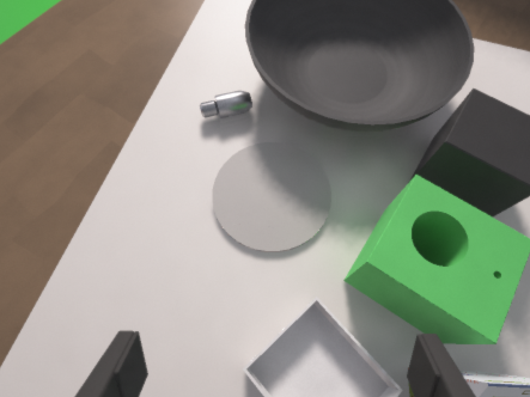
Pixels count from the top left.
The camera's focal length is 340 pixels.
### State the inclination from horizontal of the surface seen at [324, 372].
~0°

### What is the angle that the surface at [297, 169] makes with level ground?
~0°

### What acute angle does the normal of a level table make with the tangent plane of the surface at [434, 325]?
~0°

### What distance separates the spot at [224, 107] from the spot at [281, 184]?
~0.08 metres

